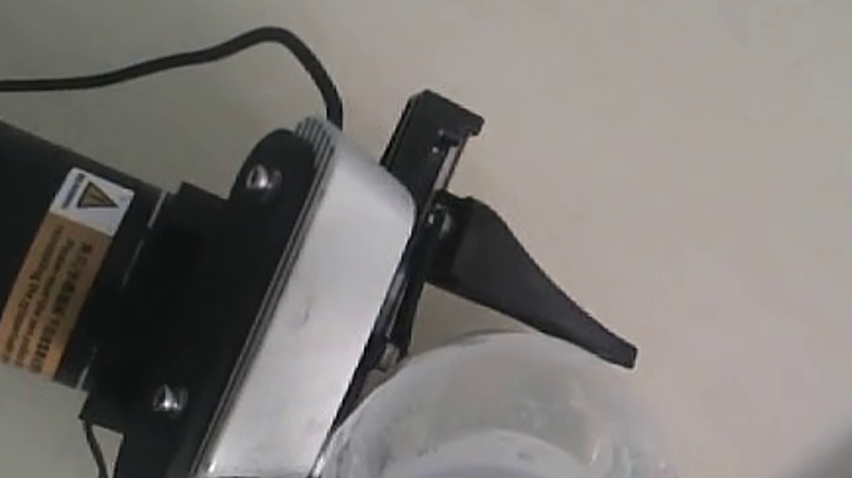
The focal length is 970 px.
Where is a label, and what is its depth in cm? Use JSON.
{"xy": [67, 254], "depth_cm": 23.8}
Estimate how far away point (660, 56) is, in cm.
37.3
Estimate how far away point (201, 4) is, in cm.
37.4
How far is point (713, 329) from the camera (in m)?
0.352
